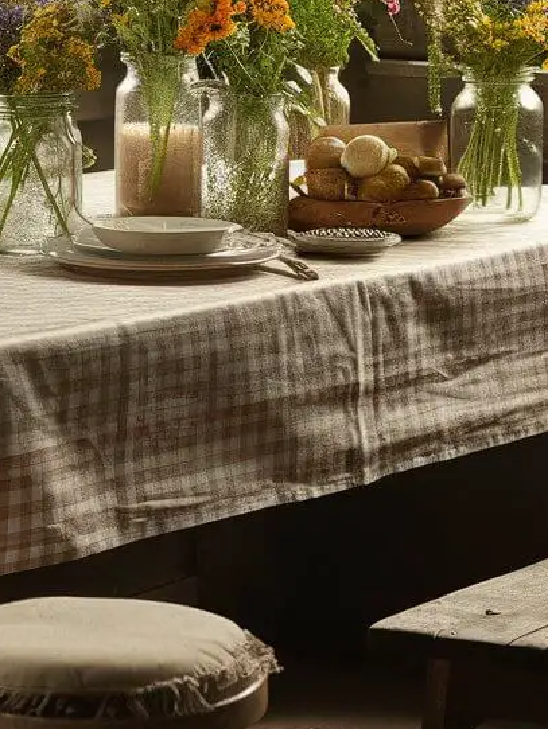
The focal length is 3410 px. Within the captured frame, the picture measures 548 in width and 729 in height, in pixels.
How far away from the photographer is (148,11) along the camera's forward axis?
499cm

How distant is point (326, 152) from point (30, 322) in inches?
46.1

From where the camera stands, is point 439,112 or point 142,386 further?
point 439,112

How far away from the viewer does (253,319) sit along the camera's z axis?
461 cm

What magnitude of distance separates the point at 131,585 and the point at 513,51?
3.63 ft

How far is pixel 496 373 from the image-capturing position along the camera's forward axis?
209 inches

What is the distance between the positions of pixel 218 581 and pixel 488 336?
1.54 m

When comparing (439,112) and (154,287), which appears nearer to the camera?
(154,287)

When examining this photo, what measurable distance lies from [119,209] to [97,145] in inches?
65.4

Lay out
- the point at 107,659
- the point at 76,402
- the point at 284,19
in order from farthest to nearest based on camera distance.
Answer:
1. the point at 284,19
2. the point at 76,402
3. the point at 107,659

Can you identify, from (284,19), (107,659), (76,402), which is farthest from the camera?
(284,19)

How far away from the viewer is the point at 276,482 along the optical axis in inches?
186

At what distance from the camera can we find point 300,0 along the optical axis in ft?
18.3

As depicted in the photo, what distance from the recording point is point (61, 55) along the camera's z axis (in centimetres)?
486

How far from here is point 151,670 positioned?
138 inches

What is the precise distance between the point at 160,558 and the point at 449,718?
5.23 feet

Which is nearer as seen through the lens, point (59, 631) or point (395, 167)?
point (59, 631)

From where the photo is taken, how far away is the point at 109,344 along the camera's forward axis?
431cm

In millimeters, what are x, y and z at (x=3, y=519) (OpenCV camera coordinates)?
(-328, 189, 4142)

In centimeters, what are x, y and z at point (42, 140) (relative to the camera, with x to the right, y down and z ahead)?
(-34, -33, 499)

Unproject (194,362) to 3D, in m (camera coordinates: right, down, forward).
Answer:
(-0.10, 0.00, 4.48)

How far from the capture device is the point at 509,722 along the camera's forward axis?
243 inches

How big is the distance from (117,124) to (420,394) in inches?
24.5
